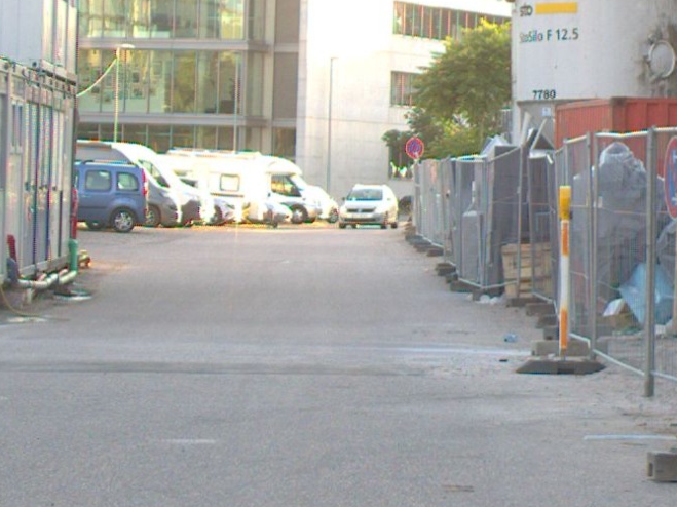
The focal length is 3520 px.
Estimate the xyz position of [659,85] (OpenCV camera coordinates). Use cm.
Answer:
(460, -240, 5054)

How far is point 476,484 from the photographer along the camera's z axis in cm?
1859

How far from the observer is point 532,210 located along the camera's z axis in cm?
4951

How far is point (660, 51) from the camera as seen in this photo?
166 ft

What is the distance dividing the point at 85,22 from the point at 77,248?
3268mm

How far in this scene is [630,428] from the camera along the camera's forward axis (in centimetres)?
2282

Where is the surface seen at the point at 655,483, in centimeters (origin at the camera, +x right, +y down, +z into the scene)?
(169, 122, 1875)

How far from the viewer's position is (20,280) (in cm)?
4186

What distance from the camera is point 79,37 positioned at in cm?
5066

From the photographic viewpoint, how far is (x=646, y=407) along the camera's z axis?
25.2 m

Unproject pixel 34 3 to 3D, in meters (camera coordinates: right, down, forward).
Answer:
(-4.21, -3.44, 48.61)

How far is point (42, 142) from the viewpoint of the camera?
4447 centimetres

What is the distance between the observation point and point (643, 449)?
21.1m
